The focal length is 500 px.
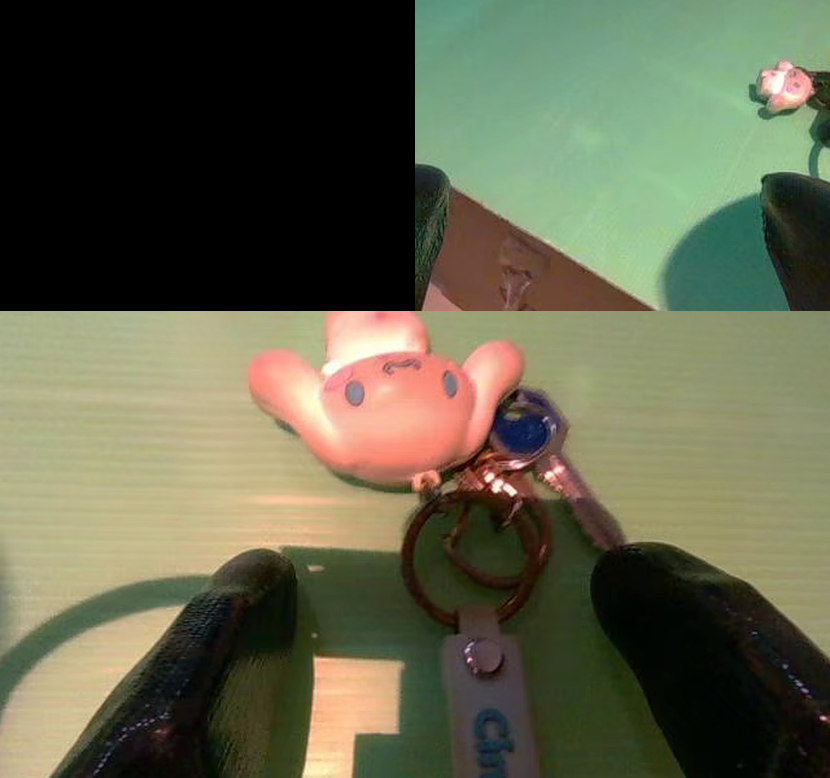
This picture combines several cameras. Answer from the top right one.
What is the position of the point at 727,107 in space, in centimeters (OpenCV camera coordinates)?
(7.8, -3.6, 38.1)

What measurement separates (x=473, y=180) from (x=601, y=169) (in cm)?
8.7

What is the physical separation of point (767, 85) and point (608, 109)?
0.12 meters

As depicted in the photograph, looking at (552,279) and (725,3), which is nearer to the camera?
(552,279)

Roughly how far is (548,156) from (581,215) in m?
0.05

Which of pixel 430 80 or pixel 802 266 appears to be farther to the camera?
pixel 430 80

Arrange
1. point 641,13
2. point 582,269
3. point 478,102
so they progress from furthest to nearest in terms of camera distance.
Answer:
point 641,13
point 478,102
point 582,269

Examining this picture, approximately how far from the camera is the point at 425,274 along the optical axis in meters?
0.09

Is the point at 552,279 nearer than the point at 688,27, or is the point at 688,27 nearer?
the point at 552,279

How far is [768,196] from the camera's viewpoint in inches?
3.92

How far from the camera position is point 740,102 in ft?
1.27

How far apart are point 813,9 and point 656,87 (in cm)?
18.5

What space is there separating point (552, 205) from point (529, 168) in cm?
3.4

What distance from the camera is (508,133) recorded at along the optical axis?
1.157 feet

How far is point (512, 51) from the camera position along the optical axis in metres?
0.41

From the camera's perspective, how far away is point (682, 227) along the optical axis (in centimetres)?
31.5

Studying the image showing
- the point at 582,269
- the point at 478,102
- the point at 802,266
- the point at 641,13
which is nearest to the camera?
the point at 802,266

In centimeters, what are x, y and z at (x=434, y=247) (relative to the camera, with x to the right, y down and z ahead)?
(-3.6, 1.8, 9.2)

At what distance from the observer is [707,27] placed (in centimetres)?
44.3

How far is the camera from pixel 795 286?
91 mm

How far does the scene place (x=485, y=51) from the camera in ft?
1.35

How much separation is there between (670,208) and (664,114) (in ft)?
0.27

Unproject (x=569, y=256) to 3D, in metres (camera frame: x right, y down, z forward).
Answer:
(-0.032, 0.062, 0.296)
